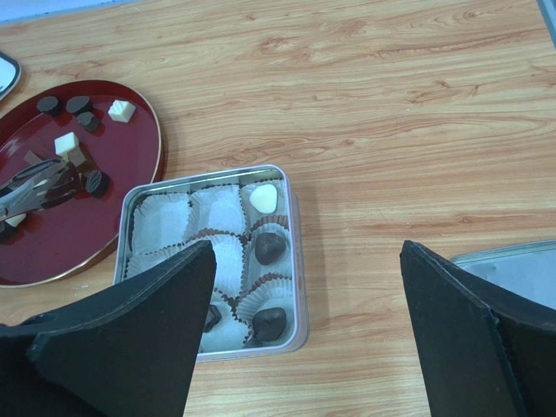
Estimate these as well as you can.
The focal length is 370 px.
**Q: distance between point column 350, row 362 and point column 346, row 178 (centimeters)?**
19.7 centimeters

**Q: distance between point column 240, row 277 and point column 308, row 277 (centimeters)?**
7.0 centimeters

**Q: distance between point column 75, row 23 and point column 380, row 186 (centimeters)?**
60.8 centimeters

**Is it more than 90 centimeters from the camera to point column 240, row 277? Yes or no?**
no

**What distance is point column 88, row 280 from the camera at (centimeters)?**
45.4 centimeters

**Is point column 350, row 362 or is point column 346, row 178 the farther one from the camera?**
point column 346, row 178

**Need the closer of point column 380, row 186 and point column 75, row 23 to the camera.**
point column 380, row 186

